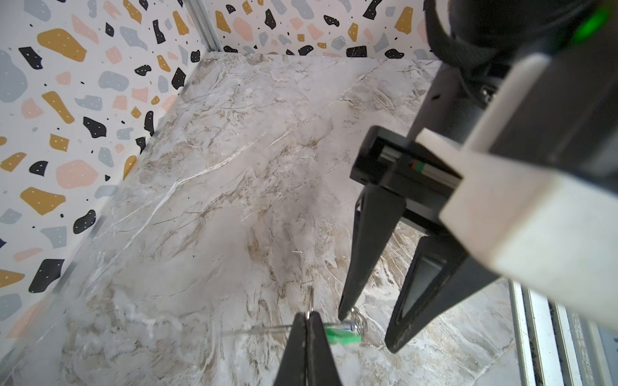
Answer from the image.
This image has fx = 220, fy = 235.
what is distance of the point at (342, 355) to the camera
Measure in mm. around 294 millimeters
Between the point at (328, 313) and the point at (287, 150), which is at greater depth? the point at (287, 150)
depth from camera for the point at (98, 272)
Measure in mm. around 385 millimeters
Which is further into the scene, the point at (495, 29) or the point at (129, 85)? the point at (129, 85)
How much is the distance from the point at (170, 39) to the point at (129, 85)? Measure in mm. around 170 millimeters
Are the camera and the point at (170, 39) less than 300 millimeters apart? Return a boolean. false
The point at (495, 29) is how far from the point at (287, 150)? Measure in mm. around 375 millimeters
How far is the point at (98, 272) to the point at (328, 313)? Measure in mm. around 410 millimeters
